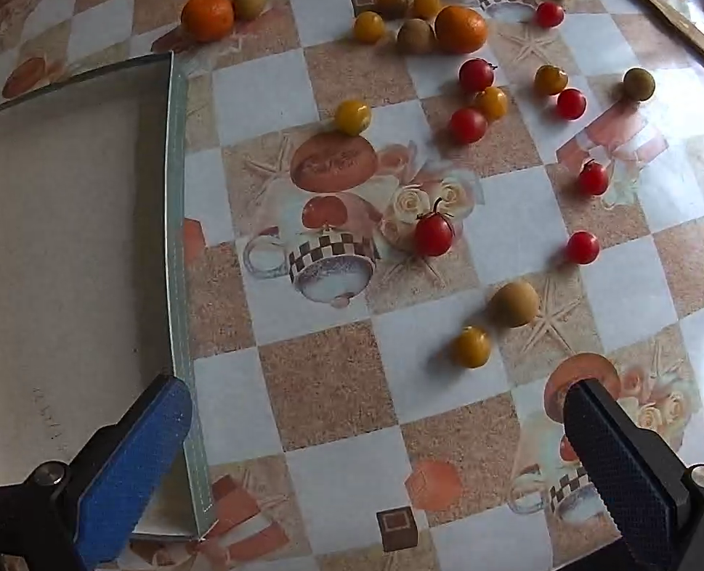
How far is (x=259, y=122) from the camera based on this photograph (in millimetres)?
269

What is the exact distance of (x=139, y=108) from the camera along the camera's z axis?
271 millimetres

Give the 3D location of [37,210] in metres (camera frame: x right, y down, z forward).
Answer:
(-0.225, -0.048, 0.259)

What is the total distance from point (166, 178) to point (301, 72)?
11.8 centimetres

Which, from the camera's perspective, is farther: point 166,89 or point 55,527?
point 166,89

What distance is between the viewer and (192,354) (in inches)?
9.69

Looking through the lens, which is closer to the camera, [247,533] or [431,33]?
[247,533]

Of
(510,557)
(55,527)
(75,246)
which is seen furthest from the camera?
(75,246)

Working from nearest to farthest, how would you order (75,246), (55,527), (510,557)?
1. (55,527)
2. (510,557)
3. (75,246)

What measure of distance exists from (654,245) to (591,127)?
0.093 meters

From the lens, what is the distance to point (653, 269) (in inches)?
9.74

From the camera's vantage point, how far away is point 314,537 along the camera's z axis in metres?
0.225

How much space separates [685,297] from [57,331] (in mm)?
415

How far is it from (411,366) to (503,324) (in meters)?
0.058

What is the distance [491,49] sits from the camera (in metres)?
0.277

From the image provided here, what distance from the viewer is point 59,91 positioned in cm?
25.0

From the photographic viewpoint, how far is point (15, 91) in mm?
282

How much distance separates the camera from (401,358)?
0.244m

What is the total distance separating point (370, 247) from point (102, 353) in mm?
176

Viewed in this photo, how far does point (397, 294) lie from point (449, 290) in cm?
3.0

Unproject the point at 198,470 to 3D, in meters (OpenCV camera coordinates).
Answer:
(-0.082, 0.099, 0.215)

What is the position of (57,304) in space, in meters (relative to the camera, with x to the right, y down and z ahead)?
(-0.192, 0.016, 0.247)
